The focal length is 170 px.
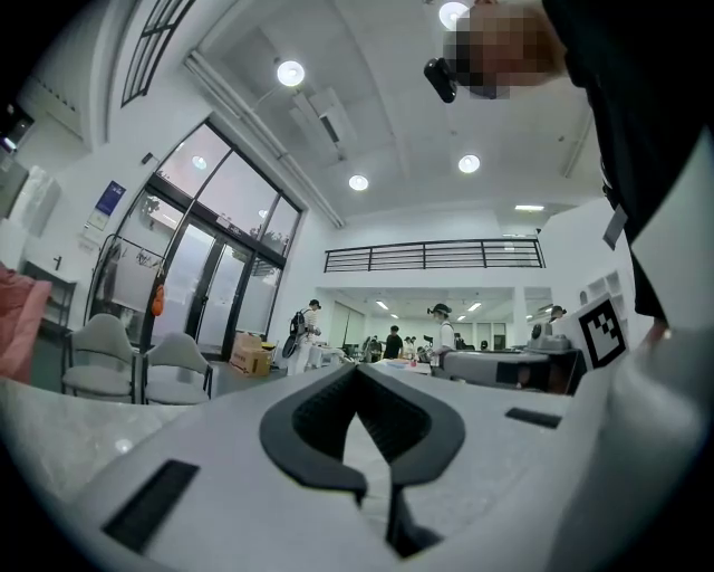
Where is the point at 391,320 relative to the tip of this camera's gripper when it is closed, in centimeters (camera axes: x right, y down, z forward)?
(174.7, 179.4, 796.4)

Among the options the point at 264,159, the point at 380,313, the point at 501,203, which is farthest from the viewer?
the point at 380,313

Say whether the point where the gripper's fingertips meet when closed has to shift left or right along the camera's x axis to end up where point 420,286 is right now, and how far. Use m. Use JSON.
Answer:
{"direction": "right", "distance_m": 1.635}

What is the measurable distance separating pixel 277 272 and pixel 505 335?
9624 millimetres

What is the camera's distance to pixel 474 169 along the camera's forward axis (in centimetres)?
307.8

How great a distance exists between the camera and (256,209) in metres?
3.550

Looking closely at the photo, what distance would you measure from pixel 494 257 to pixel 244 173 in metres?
6.442

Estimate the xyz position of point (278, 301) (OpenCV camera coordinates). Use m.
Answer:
(-1.978, 0.476, 4.094)

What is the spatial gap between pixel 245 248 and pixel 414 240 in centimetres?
439.4

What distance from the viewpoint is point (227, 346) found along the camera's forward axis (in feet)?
9.611

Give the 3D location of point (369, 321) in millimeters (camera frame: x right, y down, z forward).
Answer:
(747, 1996, 8540)

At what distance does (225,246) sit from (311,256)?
8.171 feet

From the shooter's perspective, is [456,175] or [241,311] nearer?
[241,311]

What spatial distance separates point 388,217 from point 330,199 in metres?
2.114

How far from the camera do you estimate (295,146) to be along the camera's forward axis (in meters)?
3.763

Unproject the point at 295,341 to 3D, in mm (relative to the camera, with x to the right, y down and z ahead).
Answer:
(-1135, 1108, 2980)

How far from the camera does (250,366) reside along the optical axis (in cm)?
261.1

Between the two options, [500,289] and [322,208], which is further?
[322,208]

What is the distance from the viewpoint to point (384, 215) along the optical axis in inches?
216.73

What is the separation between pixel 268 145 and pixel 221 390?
483.9cm

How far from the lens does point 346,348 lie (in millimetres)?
7591

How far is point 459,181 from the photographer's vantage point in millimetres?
4284

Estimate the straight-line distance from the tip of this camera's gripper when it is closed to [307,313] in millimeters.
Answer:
3148

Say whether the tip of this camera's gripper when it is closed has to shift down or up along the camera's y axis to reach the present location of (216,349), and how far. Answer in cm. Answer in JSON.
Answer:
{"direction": "down", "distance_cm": 130.7}

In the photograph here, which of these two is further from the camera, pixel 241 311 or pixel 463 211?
pixel 463 211

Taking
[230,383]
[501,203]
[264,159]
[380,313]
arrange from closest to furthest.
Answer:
[230,383] → [264,159] → [501,203] → [380,313]

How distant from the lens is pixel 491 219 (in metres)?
4.000
